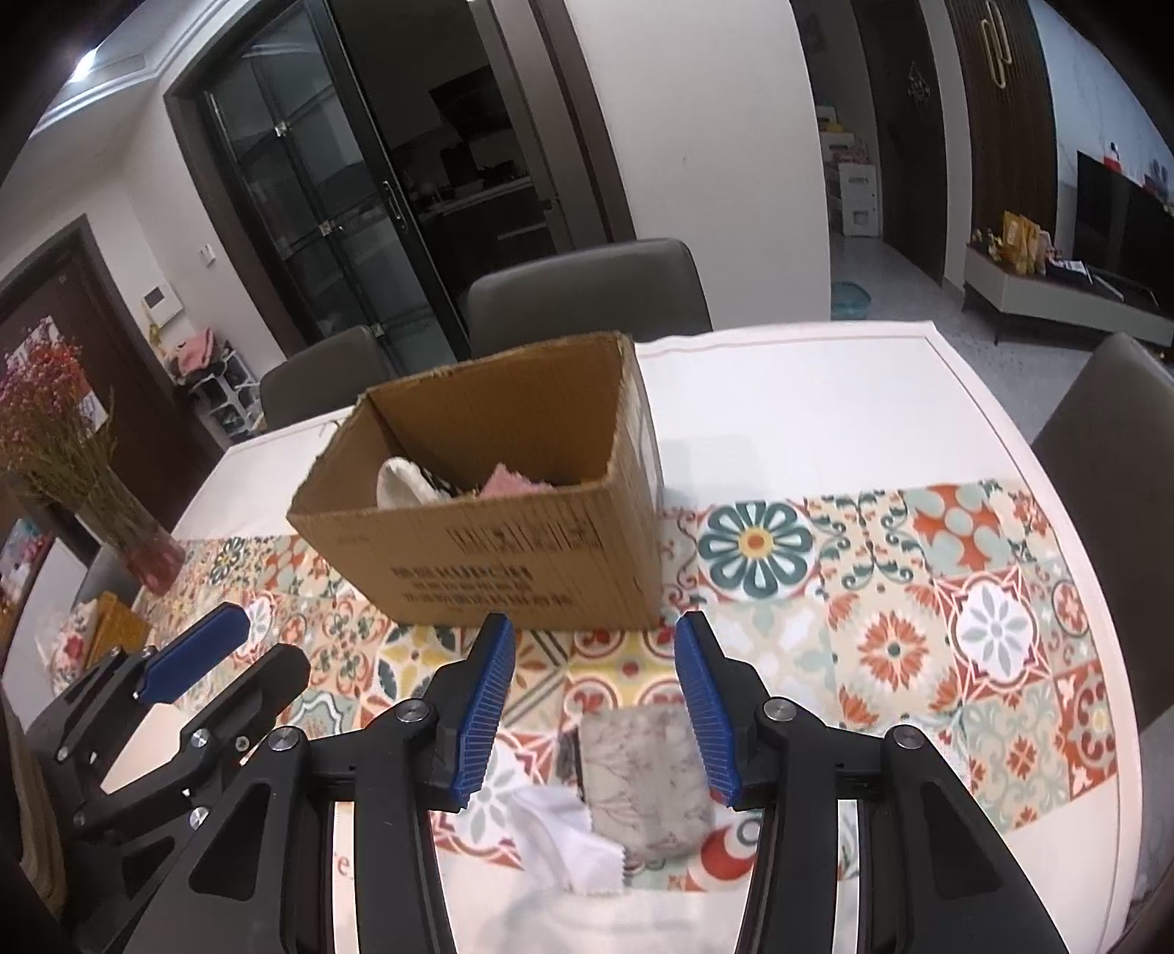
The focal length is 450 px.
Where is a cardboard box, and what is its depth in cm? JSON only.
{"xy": [572, 555], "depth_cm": 23.5}
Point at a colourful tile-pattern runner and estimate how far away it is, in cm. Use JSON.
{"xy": [931, 607], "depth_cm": 24.9}
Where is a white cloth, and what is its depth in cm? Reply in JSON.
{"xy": [560, 849], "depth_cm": 20.4}
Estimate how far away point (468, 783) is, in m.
0.07
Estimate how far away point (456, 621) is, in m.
0.33
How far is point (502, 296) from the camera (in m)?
0.64
